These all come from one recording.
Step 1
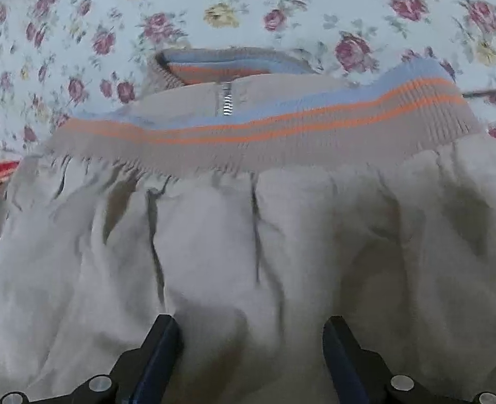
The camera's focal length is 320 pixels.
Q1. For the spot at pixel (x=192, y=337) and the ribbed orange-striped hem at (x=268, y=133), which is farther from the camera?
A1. In terms of distance to the camera, between the spot at pixel (x=192, y=337) and the ribbed orange-striped hem at (x=268, y=133) the larger belongs to the ribbed orange-striped hem at (x=268, y=133).

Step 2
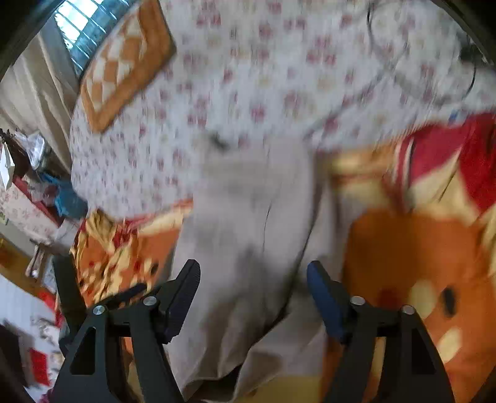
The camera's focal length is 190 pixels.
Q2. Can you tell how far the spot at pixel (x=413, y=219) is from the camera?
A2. Along the camera's viewing axis, the spot at pixel (x=413, y=219) is 16.7 cm out.

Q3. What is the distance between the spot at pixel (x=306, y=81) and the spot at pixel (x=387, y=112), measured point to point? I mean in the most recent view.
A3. The distance from the spot at pixel (x=306, y=81) to the spot at pixel (x=387, y=112) is 14.0 cm.

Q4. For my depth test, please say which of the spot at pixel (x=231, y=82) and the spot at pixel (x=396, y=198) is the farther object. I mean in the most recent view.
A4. Given the spot at pixel (x=231, y=82) and the spot at pixel (x=396, y=198), the farther one from the lens is the spot at pixel (x=231, y=82).

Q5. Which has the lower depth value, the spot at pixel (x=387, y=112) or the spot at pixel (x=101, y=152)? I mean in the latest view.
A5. Between the spot at pixel (x=387, y=112) and the spot at pixel (x=101, y=152), the one closer to the camera is the spot at pixel (x=387, y=112).

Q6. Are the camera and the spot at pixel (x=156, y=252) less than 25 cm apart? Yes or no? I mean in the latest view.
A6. no

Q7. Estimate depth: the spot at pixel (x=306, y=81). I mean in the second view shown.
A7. The scene depth at the spot at pixel (x=306, y=81) is 24.1 cm.

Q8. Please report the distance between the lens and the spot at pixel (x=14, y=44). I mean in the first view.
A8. The estimated depth of the spot at pixel (x=14, y=44) from the camera is 29.1 cm.

